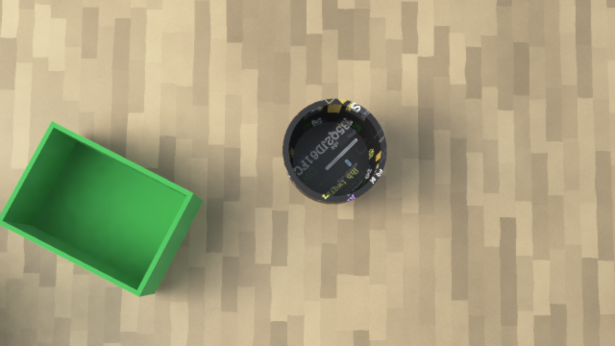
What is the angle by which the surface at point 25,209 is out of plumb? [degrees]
0

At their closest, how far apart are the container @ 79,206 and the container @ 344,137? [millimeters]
42

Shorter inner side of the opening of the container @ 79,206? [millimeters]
47

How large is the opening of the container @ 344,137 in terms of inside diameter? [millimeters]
42

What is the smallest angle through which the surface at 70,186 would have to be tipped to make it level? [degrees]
0

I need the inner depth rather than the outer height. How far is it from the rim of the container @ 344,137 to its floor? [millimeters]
36

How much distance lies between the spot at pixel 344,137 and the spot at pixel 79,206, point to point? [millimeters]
134

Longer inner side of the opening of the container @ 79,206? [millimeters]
67

